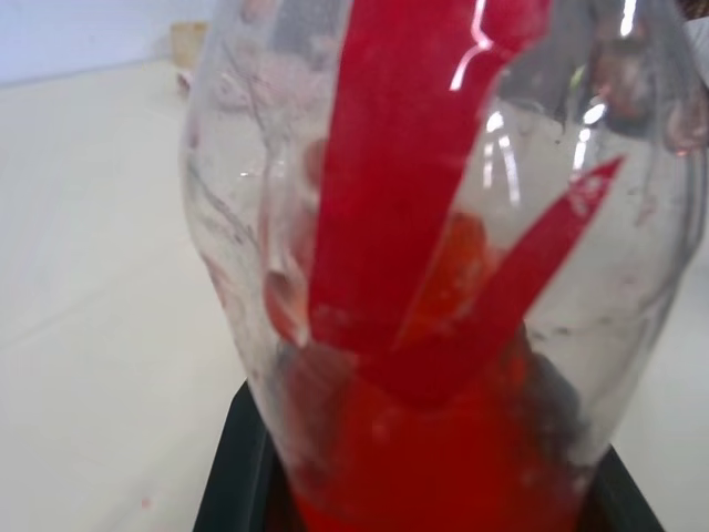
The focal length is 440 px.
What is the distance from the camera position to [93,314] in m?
0.225
